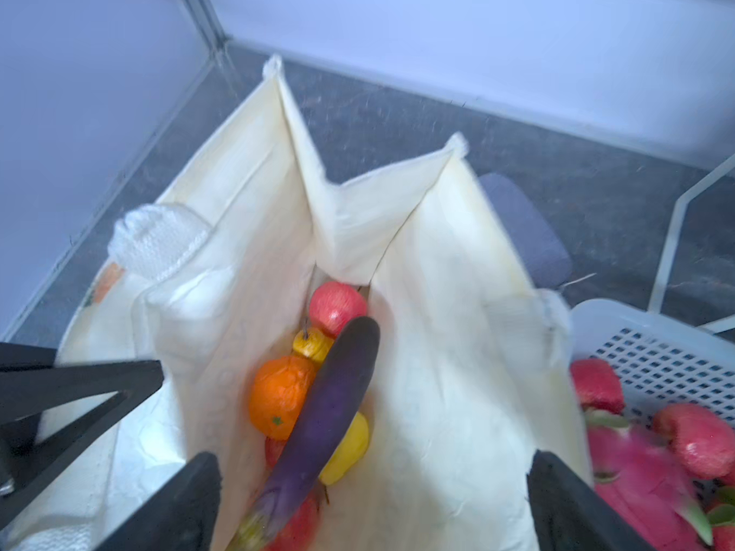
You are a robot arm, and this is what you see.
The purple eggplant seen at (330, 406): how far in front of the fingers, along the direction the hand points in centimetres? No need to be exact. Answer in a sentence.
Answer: Along where the gripper points, the separation between its tips and the purple eggplant is 16 cm.
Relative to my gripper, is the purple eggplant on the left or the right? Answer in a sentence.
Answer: From the hand's current position, the purple eggplant is to the left.
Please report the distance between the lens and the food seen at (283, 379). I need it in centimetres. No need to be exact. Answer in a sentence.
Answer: From where the picture was taken, the food seen at (283, 379) is about 32 cm away.
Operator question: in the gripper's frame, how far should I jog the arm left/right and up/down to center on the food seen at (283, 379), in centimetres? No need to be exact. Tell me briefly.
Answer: Move 8 cm left and 14 cm down.
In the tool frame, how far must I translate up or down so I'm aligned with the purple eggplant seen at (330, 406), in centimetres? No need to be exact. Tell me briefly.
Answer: Move 15 cm down.
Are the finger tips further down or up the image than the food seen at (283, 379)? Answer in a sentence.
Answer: The finger tips are further down in the image.
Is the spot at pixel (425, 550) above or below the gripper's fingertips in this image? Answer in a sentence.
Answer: In the image, the spot at pixel (425, 550) is below the gripper's fingertips.
